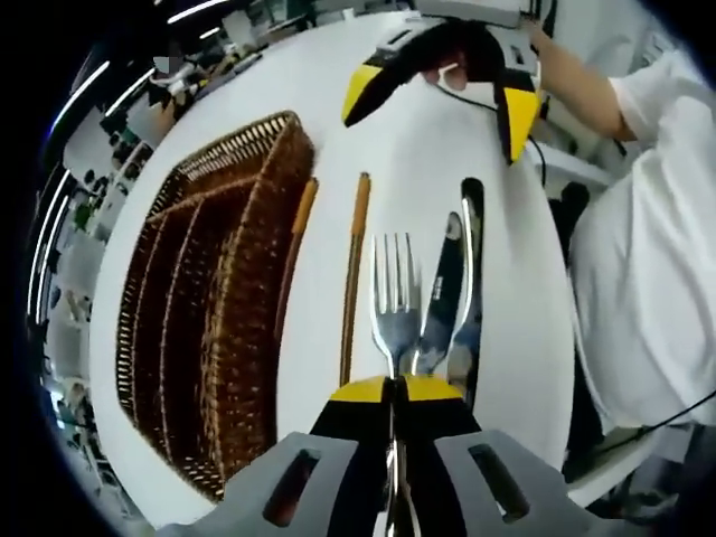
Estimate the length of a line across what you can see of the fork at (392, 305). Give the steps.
Actual size ≈ 2.8 cm
Opposite edges: (371, 305), (418, 305)
Size in pixels = 418 − 371 = 47 px
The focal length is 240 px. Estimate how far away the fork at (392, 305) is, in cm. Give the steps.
Depth = focal length × actual size / size in pixels = 240 × 2.8 / 47 = 14.3 cm
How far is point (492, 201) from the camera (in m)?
0.16
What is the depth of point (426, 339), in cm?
13.7
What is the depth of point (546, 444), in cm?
9.9
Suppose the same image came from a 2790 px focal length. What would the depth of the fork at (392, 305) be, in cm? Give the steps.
Depth = focal length × actual size / size in pixels = 2790 × 2.8 / 47 = 166.2 cm
